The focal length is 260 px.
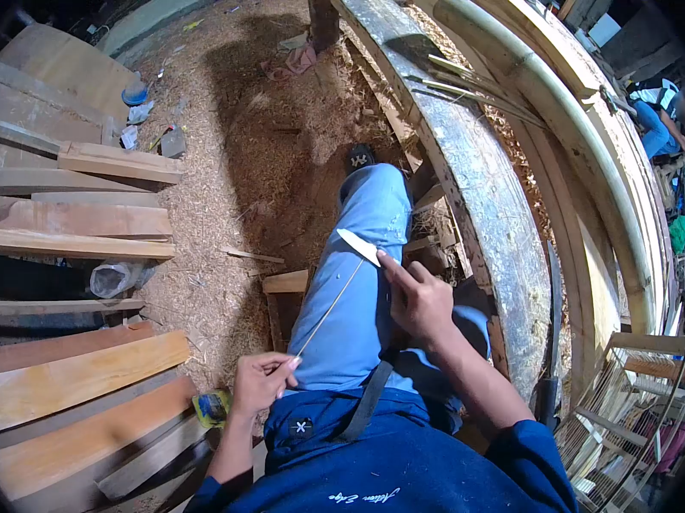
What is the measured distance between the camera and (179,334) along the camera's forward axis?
766mm

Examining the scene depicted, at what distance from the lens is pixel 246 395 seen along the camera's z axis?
12.85 inches

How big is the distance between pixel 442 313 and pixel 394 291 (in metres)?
0.080

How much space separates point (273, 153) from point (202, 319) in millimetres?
684

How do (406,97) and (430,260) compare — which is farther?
(430,260)

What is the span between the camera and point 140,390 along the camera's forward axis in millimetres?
592

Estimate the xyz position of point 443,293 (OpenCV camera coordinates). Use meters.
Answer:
(0.149, 0.055, 0.367)

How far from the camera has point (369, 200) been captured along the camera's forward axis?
0.408 meters

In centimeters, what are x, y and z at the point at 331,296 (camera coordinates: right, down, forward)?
(-1.6, 6.0, 39.4)

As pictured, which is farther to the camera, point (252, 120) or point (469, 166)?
point (252, 120)

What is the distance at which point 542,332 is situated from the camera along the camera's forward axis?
0.333 m

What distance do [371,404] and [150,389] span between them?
78.2 centimetres

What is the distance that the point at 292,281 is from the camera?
0.714 meters

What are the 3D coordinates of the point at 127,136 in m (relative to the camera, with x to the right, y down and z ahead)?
(-1.131, -0.646, 0.935)

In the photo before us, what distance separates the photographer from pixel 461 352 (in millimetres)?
338

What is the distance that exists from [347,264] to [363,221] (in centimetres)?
7.0

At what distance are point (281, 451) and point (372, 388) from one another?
183 millimetres

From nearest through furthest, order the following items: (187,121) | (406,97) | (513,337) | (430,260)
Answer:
(513,337)
(406,97)
(430,260)
(187,121)

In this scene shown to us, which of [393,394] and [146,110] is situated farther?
[146,110]

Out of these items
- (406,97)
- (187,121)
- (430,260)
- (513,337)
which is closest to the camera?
(513,337)

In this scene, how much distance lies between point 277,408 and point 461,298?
0.657 meters

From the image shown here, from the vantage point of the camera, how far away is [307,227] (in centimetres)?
94.7

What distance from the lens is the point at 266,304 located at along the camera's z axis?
32.38 inches
